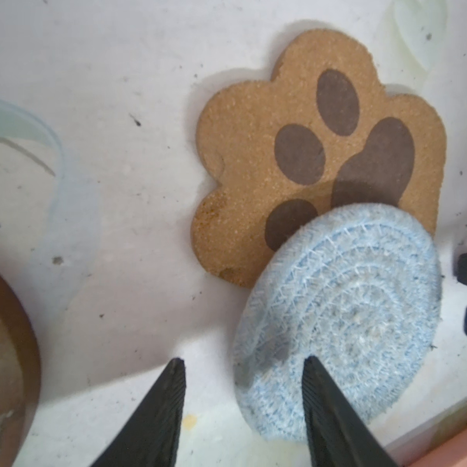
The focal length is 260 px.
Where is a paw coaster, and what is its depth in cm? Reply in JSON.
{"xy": [285, 121], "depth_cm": 10.0}
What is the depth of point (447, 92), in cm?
13.2
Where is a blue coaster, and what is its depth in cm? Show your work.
Location: (337, 299)
Opposite edges: (265, 438), (408, 214)
Span in the image = √((408 - 265)² + (438 - 214)²) = 266 px
Real span ≈ 10.4 cm
Distance from the camera = focal length × real span / span in the image = 260 × 10.4 / 266 = 10.2 cm
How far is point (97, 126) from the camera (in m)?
0.086
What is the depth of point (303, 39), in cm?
10.0
